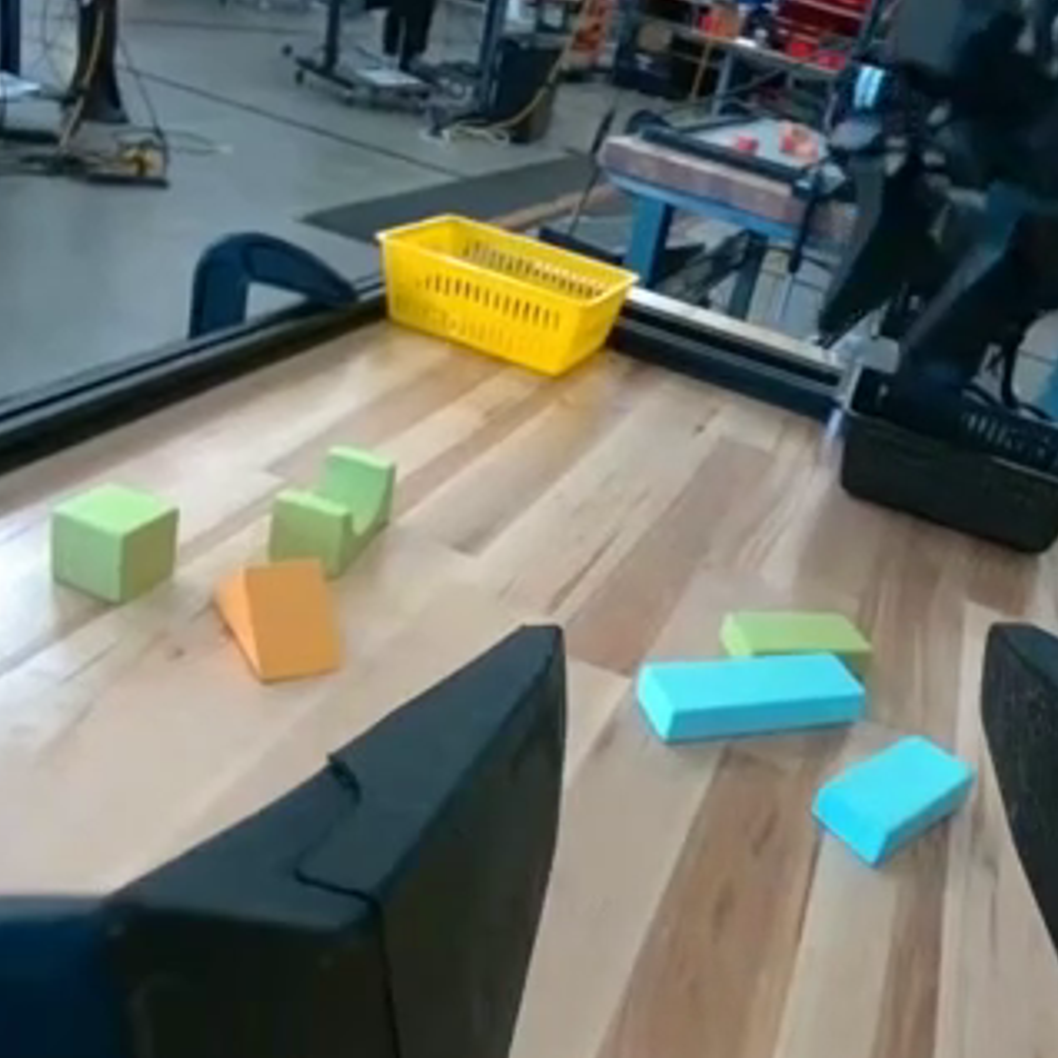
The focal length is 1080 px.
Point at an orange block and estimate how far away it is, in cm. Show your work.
Position in the image: (274, 597)
Endpoints: (268, 567), (290, 678)
Span in the image = √((290 − 268)² + (678 − 567)²) = 113 px
Actual span ≈ 4.1 cm
Distance = focal length × actual span / span in the image = 1080 × 4.1 / 113 = 39.2 cm
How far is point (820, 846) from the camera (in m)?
0.367
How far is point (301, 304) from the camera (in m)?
0.663
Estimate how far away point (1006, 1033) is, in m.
0.316
